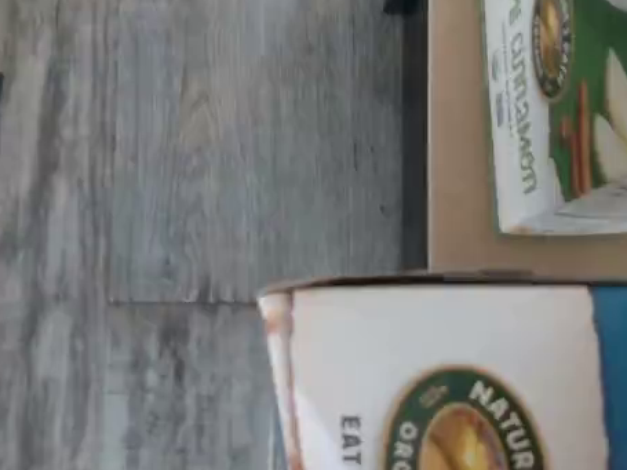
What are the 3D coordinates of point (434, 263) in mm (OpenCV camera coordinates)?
(56, 13, 386)

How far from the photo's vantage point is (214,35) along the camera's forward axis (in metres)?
0.478

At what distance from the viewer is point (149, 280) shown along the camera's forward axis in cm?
45.1

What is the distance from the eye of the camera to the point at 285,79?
0.477m

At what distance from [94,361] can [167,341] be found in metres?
0.040

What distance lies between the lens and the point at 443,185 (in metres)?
0.392

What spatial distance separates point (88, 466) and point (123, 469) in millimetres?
18

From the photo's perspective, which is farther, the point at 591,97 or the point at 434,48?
the point at 434,48

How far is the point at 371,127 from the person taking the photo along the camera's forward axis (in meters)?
0.476

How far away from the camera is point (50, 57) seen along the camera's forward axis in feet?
1.540

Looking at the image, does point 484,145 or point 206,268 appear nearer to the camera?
point 484,145

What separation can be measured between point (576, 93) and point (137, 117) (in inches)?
10.13

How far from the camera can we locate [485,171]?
393 mm

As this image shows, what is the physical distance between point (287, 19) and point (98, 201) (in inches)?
5.97

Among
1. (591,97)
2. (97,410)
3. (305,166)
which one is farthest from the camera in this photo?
(305,166)

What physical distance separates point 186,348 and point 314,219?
10.0 cm

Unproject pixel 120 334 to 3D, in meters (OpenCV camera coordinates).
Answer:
(-0.104, 0.053, 0.445)

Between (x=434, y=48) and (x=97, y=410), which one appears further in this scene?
(x=97, y=410)

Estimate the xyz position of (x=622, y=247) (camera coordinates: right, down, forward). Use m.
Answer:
(0.143, 0.006, 0.393)

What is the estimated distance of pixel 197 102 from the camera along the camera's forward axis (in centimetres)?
47.1

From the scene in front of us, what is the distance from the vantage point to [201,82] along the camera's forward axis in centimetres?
47.3

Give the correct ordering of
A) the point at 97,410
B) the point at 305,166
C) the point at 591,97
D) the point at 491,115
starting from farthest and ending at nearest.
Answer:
the point at 305,166 → the point at 97,410 → the point at 491,115 → the point at 591,97

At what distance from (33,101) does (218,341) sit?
0.561 feet
